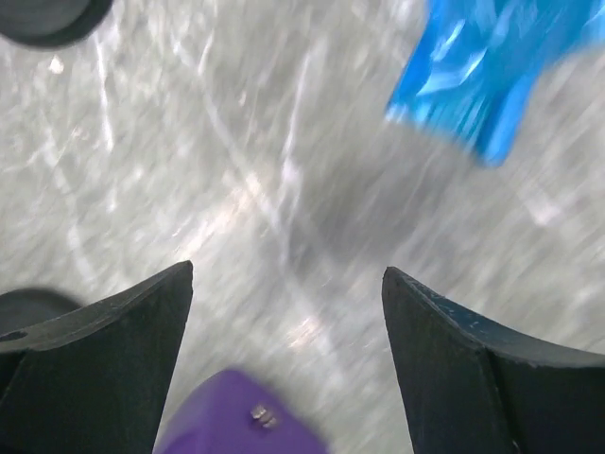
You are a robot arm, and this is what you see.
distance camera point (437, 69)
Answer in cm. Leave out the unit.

25.1

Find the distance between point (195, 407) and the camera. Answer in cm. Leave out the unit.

24.1

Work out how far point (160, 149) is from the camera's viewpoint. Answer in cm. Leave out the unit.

26.5

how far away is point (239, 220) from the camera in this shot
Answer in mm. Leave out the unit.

270

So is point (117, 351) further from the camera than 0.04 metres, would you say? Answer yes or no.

Yes.

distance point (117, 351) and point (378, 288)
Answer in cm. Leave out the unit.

21.0

